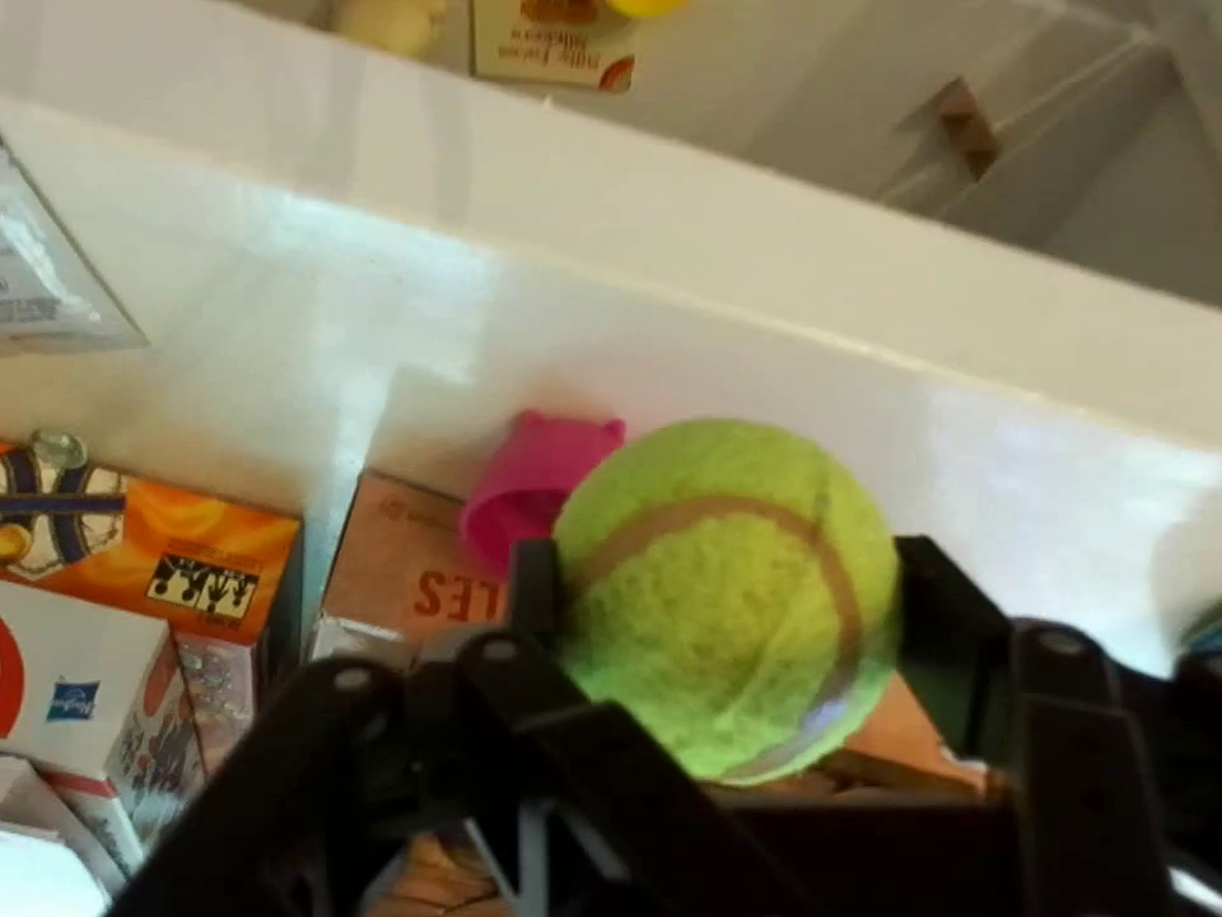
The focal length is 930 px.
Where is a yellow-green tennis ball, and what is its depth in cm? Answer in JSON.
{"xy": [722, 533], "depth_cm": 13.8}
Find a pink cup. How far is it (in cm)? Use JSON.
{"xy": [553, 450], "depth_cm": 26.8}
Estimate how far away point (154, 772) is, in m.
0.325
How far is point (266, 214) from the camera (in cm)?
23.3
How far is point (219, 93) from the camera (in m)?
0.234
